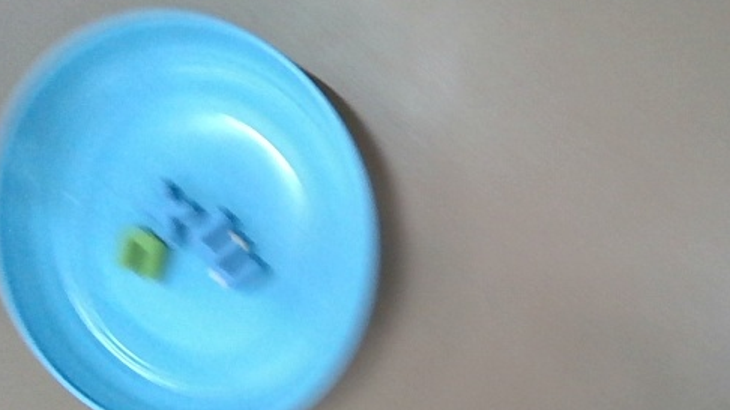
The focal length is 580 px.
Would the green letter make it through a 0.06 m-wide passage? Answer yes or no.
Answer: yes
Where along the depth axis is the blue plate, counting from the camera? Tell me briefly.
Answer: The camera sees the blue plate at a depth of 0.281 m.
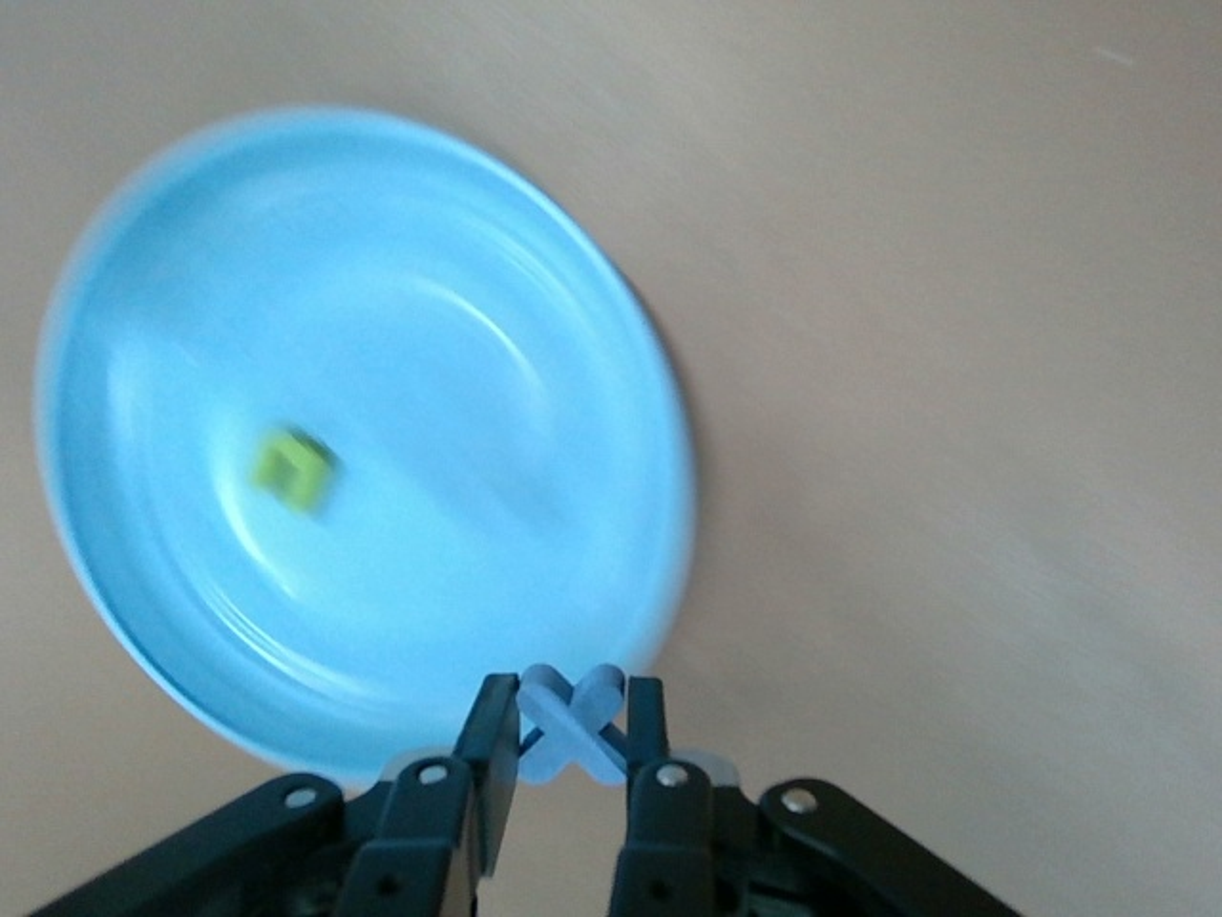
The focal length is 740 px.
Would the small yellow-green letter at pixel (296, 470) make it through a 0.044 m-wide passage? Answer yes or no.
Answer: yes
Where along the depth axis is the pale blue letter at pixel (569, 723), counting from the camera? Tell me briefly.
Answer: The camera sees the pale blue letter at pixel (569, 723) at a depth of 0.146 m.
